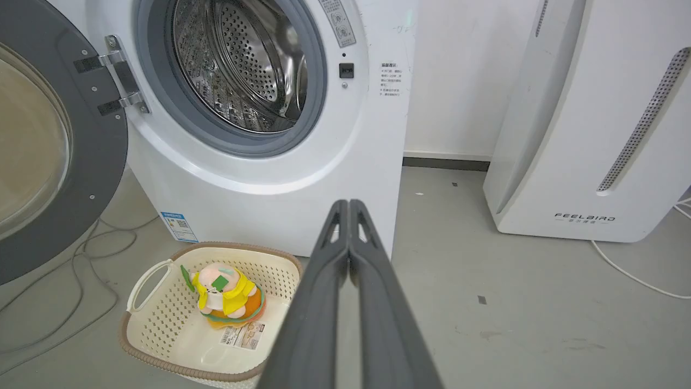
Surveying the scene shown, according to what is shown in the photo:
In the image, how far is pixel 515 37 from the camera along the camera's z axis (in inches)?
28.87

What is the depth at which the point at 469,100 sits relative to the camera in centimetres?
85.8

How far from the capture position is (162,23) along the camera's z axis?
0.441 m

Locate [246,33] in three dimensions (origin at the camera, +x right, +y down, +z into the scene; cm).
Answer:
(-27.6, -44.8, 72.7)

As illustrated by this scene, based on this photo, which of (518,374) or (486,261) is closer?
(518,374)

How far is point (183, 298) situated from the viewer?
0.570 metres

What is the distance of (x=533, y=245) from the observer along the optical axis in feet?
2.382

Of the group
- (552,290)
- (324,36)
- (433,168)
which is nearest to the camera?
(324,36)

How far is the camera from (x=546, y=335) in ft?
1.780

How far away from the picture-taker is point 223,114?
0.596m

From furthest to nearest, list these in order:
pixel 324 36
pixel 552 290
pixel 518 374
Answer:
pixel 552 290 → pixel 518 374 → pixel 324 36

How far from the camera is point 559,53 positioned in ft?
1.597

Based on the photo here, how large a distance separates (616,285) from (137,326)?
1.025 metres

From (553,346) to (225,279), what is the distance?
0.656m

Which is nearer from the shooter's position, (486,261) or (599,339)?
(599,339)

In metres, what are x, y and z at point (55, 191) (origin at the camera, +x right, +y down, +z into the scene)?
(-0.472, -0.005, 0.411)

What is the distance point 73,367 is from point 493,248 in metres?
1.018

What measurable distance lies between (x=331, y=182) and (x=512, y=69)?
680 mm

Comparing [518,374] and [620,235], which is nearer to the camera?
[518,374]

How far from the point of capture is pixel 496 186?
77.3 centimetres

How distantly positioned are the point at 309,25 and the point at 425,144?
702 mm

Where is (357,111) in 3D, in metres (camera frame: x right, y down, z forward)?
(0.019, -0.138, 0.439)

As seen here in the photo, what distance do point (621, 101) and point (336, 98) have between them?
527 millimetres
